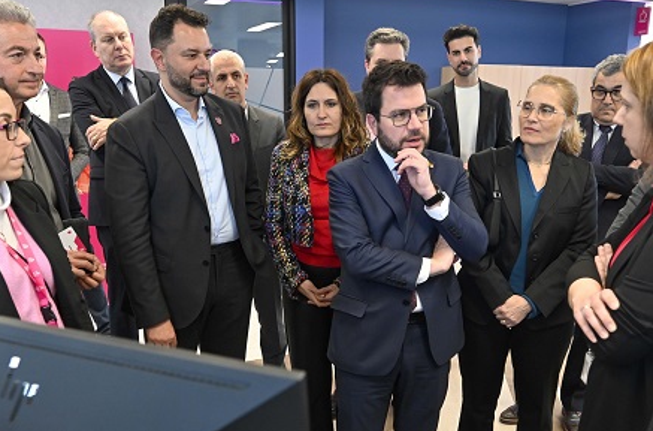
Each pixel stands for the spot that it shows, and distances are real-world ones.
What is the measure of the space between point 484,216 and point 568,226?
0.89ft

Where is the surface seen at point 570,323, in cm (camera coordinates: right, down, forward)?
(84, 37, 203)

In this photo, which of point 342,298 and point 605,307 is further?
point 342,298

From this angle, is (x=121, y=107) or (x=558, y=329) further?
(x=121, y=107)

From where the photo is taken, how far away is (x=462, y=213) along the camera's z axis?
5.88 feet

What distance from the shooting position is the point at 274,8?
7297 mm

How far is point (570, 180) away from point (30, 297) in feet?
5.43

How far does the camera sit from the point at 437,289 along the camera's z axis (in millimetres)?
1840

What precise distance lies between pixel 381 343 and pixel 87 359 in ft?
4.22

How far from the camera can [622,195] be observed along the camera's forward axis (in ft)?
9.11

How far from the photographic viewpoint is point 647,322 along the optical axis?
1.29m

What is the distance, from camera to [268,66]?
7.28m

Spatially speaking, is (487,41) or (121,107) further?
(487,41)

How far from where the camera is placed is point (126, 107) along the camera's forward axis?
3151mm

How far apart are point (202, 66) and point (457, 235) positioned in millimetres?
1066

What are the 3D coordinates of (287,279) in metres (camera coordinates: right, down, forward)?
(-0.15, 0.24, 2.25)

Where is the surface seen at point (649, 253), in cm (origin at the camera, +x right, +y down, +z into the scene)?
(70, 8, 130)

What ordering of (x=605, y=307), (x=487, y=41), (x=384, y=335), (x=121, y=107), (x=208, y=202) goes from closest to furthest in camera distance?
(x=605, y=307), (x=384, y=335), (x=208, y=202), (x=121, y=107), (x=487, y=41)

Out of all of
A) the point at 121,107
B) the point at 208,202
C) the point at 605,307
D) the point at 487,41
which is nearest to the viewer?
the point at 605,307

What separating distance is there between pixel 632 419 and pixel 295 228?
50.5 inches

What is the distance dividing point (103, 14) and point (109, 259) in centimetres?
157

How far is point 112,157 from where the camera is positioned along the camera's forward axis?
6.61 ft

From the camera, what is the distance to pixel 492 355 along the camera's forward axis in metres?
2.08
